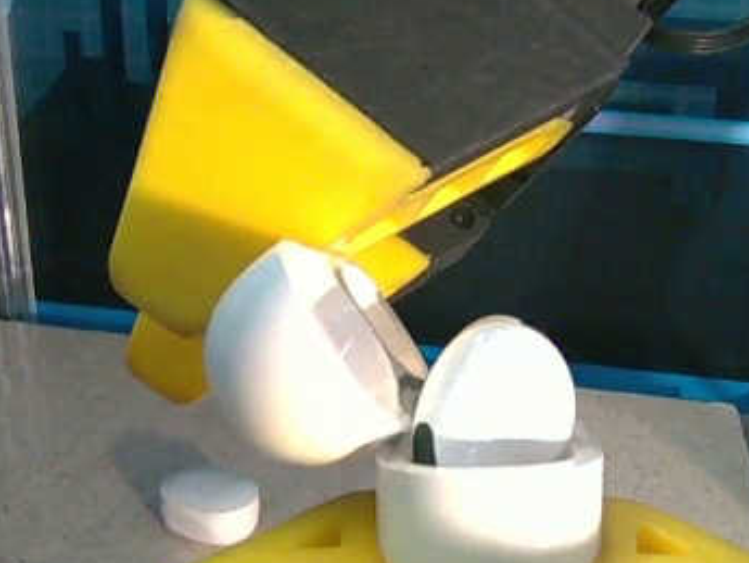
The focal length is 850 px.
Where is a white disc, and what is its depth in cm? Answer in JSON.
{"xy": [209, 505], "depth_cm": 47.0}
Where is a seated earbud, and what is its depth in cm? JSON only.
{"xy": [496, 385], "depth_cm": 7.8}
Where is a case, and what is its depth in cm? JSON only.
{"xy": [491, 559], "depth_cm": 6.9}
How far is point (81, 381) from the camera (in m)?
0.65
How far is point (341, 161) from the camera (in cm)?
9.9
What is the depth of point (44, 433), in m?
0.58
